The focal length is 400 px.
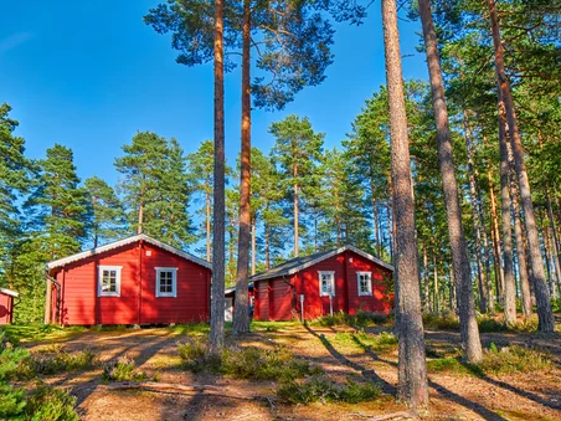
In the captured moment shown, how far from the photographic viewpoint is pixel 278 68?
1625 centimetres

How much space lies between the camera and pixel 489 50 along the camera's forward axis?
16.9 metres

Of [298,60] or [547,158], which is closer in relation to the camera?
[298,60]

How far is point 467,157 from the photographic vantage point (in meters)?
27.7

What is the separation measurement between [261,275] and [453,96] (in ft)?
56.0

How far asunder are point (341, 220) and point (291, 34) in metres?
33.5

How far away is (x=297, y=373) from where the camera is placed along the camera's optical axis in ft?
25.4

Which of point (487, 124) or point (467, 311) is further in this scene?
point (487, 124)

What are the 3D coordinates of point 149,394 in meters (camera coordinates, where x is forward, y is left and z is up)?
(6.58, 2.25, -3.15)

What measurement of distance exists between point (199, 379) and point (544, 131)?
77.6 feet

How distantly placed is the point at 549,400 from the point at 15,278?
32.8m

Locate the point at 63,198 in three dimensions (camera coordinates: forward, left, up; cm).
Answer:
(3408, 1933, 110)

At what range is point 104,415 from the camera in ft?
17.9

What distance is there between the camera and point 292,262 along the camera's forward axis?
28.3 metres

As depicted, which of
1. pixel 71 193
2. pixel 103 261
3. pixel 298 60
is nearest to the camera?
pixel 298 60

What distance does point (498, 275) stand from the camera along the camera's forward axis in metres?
36.6

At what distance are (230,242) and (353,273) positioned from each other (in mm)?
23703

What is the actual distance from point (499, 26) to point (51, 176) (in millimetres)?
34491

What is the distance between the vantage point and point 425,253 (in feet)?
111

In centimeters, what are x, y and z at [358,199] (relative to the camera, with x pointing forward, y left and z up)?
(4468, -855, 121)

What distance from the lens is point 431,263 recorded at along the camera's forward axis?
46508 millimetres

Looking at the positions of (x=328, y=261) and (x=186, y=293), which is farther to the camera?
(x=328, y=261)

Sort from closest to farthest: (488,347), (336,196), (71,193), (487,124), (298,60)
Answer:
1. (488,347)
2. (298,60)
3. (487,124)
4. (71,193)
5. (336,196)
